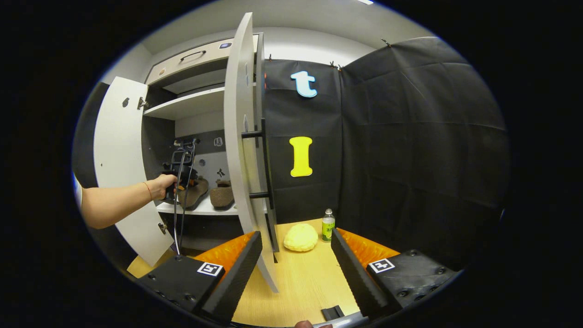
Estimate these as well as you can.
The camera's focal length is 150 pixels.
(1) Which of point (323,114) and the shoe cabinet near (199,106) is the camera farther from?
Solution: Point (323,114) is deeper.
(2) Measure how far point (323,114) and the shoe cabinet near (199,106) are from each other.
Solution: Roughly 90 centimeters.
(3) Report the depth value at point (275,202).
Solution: Approximately 108 centimeters.
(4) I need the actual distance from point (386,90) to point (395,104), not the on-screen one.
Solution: About 13 centimeters.
